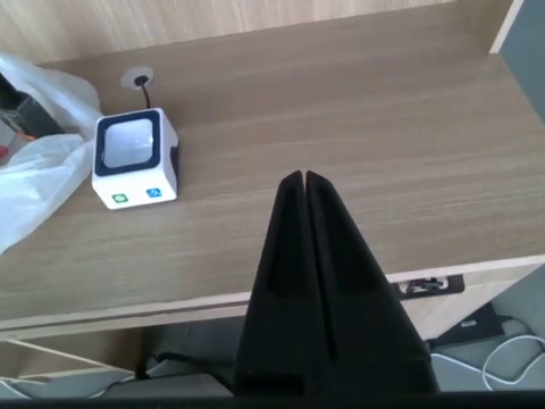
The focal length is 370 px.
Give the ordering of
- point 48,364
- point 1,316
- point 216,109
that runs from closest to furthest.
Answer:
1. point 1,316
2. point 216,109
3. point 48,364

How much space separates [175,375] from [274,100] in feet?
2.42

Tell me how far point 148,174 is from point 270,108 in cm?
20.8

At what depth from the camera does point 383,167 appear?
48.2cm

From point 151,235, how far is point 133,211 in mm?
45

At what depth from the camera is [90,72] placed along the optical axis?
24.43 inches

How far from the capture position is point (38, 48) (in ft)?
2.05

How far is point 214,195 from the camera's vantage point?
0.47 metres

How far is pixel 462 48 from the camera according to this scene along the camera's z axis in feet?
1.91

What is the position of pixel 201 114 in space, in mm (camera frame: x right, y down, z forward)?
(-105, -134, 550)

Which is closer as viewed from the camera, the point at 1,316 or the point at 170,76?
the point at 1,316

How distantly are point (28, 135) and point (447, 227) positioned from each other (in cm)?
56.1

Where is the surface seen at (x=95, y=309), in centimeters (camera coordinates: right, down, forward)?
(-19.8, 11.8, 41.3)

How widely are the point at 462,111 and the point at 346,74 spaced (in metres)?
0.18

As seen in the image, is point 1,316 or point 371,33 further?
point 371,33

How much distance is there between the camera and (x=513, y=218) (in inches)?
17.62

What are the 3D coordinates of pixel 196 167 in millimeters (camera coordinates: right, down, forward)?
(-101, -50, 499)

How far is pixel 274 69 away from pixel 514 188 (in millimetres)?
380

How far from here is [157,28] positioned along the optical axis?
615mm

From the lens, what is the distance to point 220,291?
41.5cm

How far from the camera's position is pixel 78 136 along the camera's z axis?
48.3 centimetres

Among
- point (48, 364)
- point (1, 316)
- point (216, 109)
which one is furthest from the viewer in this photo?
point (48, 364)

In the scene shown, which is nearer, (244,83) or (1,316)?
(1,316)
